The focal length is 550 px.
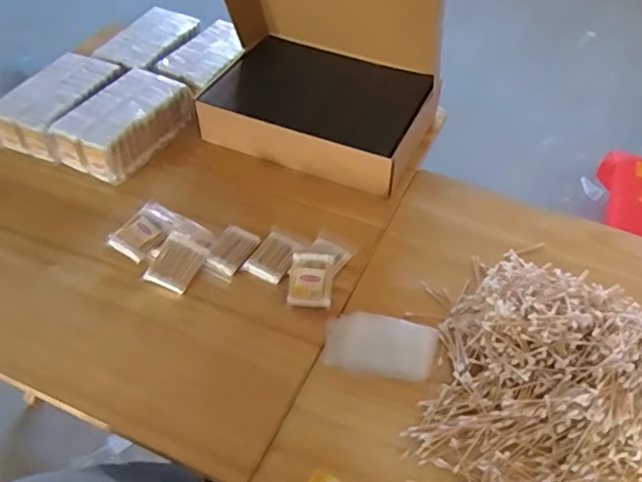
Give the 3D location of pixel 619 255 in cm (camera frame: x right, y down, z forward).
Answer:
(45.0, 2.2, 81.0)

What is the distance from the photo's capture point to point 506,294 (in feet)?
2.273

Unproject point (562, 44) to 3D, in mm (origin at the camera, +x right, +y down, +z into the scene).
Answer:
(986, -803, 2204)

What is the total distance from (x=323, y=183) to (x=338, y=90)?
0.210 metres

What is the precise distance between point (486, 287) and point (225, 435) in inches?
14.82

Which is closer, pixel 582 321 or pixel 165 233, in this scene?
pixel 582 321

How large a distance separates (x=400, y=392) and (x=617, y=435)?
243 millimetres

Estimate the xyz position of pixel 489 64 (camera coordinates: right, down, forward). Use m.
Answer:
(0.612, -0.643, 1.979)

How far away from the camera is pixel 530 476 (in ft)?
1.938

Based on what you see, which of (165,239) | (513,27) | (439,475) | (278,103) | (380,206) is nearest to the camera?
(439,475)

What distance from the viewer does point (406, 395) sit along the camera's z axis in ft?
2.161

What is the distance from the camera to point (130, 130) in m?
0.896

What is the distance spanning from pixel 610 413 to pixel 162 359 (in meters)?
0.530

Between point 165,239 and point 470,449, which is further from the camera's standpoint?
point 165,239

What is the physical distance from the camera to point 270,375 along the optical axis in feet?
2.233

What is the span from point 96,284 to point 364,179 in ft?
1.352

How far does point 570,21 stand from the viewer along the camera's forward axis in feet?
7.654

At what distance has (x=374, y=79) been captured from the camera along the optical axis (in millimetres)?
1025

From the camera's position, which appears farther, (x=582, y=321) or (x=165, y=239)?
(x=165, y=239)

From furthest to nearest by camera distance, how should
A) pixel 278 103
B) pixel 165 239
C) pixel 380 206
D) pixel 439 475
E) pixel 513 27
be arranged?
pixel 513 27
pixel 278 103
pixel 380 206
pixel 165 239
pixel 439 475

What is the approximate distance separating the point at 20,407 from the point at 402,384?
83.5cm

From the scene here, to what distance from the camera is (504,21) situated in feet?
7.641

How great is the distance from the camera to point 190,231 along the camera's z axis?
804mm
